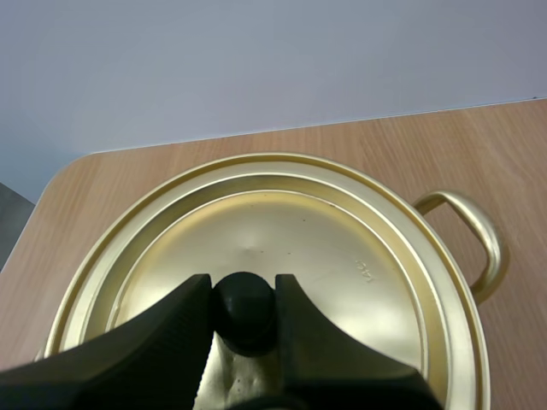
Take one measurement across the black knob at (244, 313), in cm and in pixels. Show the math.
True size ≈ 2.8 cm
Edge pixels: (243, 271), (246, 355)
Apparent size = √((246 - 243)² + (355 - 271)²) = 84 px
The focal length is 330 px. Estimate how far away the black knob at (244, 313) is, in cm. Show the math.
Depth = focal length · true size / apparent size = 330 · 2.8 / 84 = 11.0 cm
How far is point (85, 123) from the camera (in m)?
0.325
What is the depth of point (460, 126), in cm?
28.6
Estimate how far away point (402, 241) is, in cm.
14.4
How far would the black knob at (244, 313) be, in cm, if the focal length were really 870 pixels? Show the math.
Depth = focal length · true size / apparent size = 870 · 2.8 / 84 = 29.0 cm
